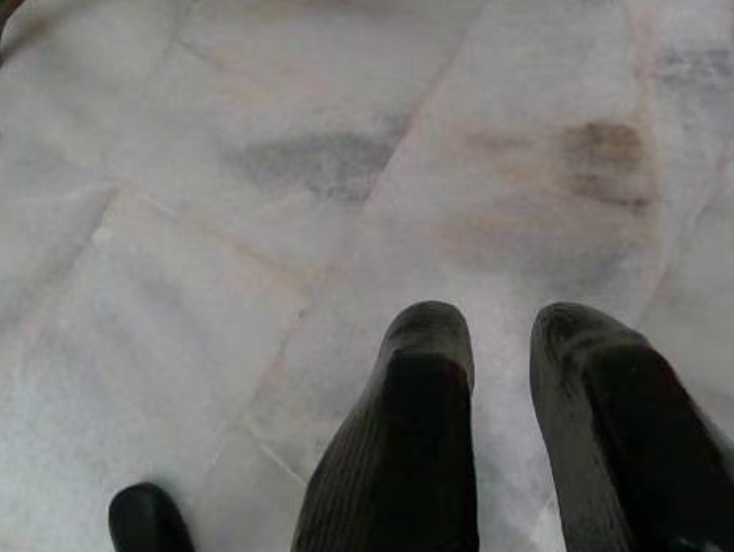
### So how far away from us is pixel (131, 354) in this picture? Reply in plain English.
Depth: 721 mm.

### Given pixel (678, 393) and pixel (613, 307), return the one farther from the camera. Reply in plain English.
Pixel (613, 307) sits farther back.

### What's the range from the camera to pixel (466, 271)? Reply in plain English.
Close to 680 mm.

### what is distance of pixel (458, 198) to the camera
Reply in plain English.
Approximately 700 mm.

